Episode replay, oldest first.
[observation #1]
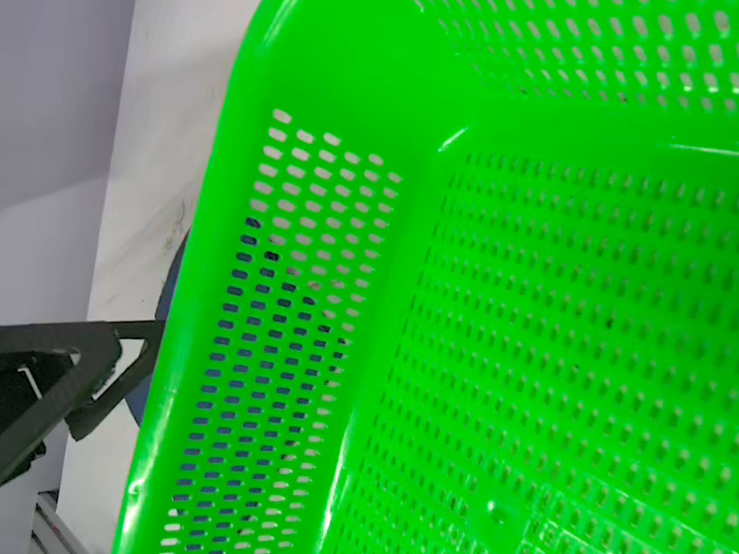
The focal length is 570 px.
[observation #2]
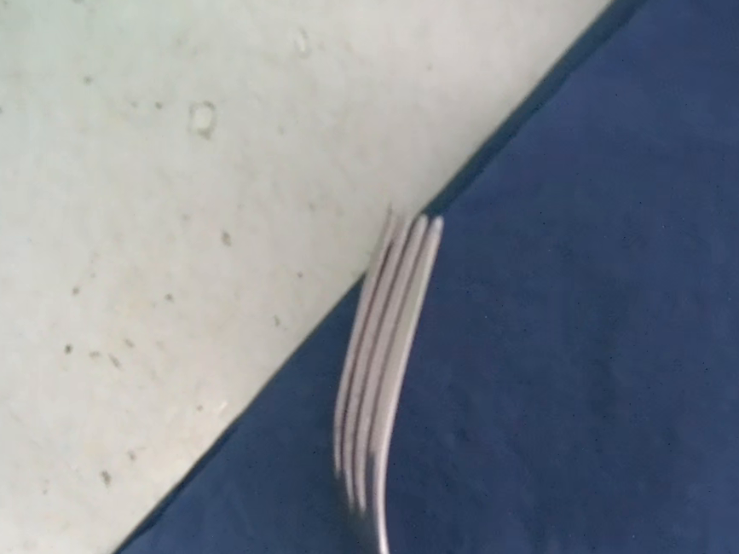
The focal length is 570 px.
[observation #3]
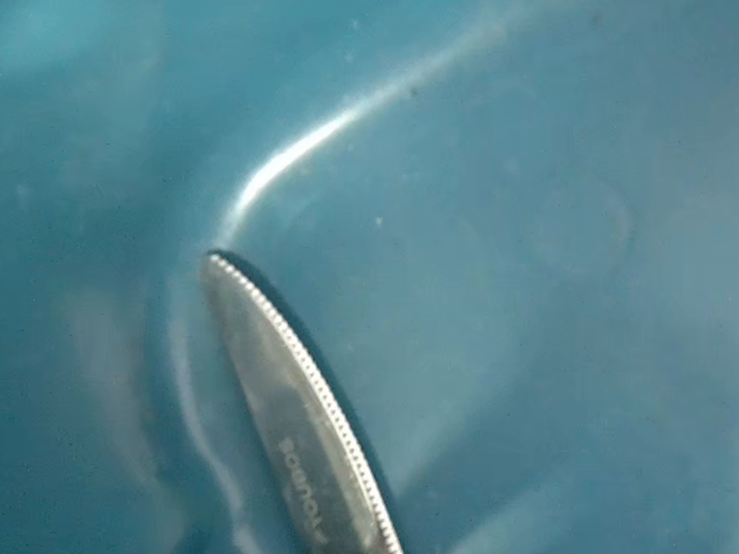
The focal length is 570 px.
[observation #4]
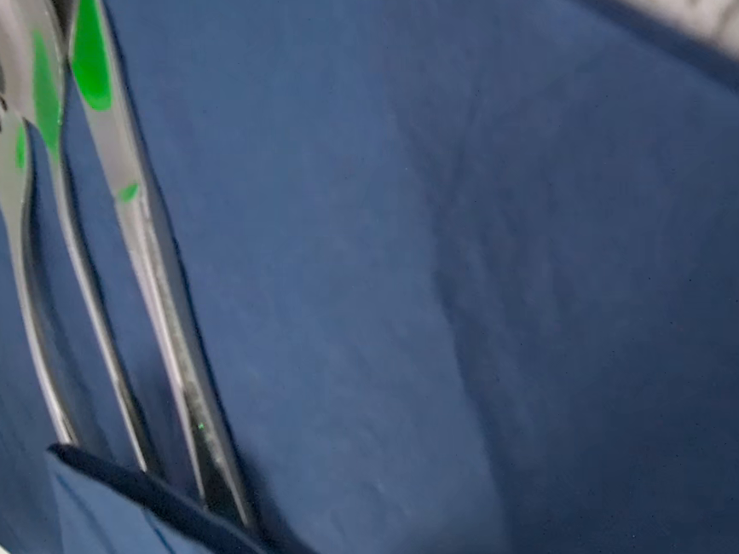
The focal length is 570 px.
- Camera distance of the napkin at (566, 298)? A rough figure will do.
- 65 millimetres
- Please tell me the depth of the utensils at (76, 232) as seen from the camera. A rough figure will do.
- 126 millimetres
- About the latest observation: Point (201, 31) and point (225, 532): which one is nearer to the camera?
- point (201, 31)
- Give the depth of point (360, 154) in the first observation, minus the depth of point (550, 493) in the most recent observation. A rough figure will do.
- 198 millimetres
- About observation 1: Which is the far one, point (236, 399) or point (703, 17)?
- point (236, 399)
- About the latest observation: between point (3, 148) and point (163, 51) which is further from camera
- point (3, 148)
